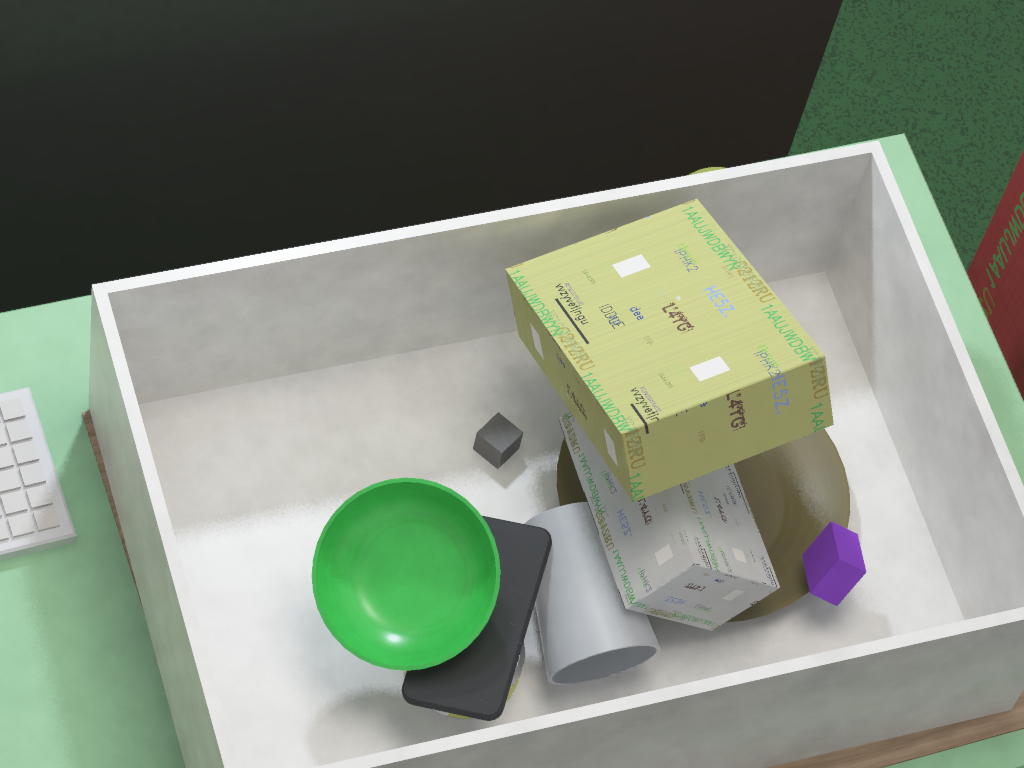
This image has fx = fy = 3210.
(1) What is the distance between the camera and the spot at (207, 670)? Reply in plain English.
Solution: Relative to the camera, the spot at (207, 670) sits at a depth of 6.9 ft.
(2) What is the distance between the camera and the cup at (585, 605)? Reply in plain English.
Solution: Relative to the camera, the cup at (585, 605) sits at a depth of 7.4 ft.
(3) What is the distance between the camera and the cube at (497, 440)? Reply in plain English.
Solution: Relative to the camera, the cube at (497, 440) sits at a depth of 7.9 ft.
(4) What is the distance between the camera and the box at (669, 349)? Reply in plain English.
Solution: Relative to the camera, the box at (669, 349) sits at a depth of 7.3 ft.
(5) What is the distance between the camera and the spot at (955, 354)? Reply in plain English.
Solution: Relative to the camera, the spot at (955, 354) sits at a depth of 7.6 ft.
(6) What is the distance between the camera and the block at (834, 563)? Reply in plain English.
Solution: Relative to the camera, the block at (834, 563) sits at a depth of 7.6 ft.
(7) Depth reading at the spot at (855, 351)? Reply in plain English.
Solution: The spot at (855, 351) sits 8.2 ft from the camera.
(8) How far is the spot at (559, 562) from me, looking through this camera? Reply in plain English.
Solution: From the viewpoint of this photo, the spot at (559, 562) is 7.5 ft away.
